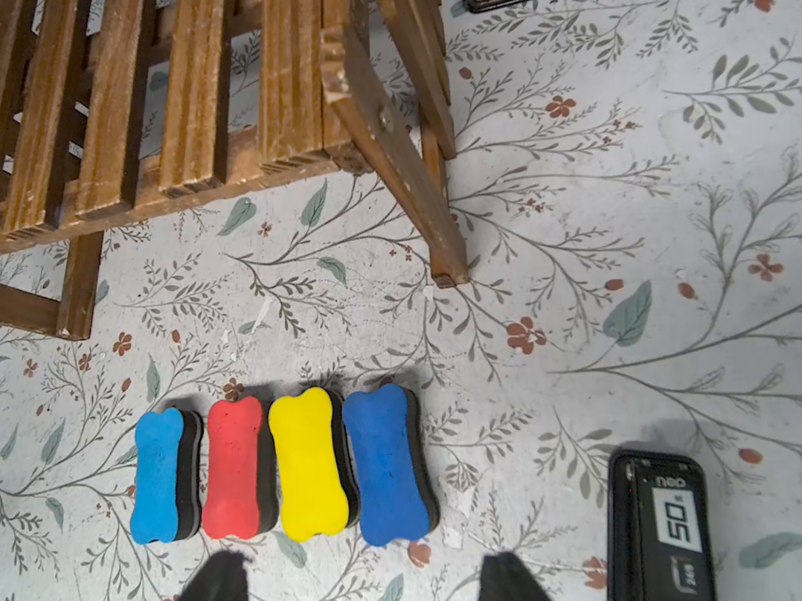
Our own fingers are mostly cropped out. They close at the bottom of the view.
how far till the fingertips are even with the red eraser at (242, 507)
A. 18.8 cm
B. 13.4 cm
C. 26.4 cm

B. 13.4 cm

Would the yellow eraser at (317, 507) remain out ahead of the end effector after it moves 5 cm forward?
A. No
B. Yes

B. Yes

Right or left: which way to slide the gripper toward the blue eraser at (396, 500)?
A. left
B. right

B. right

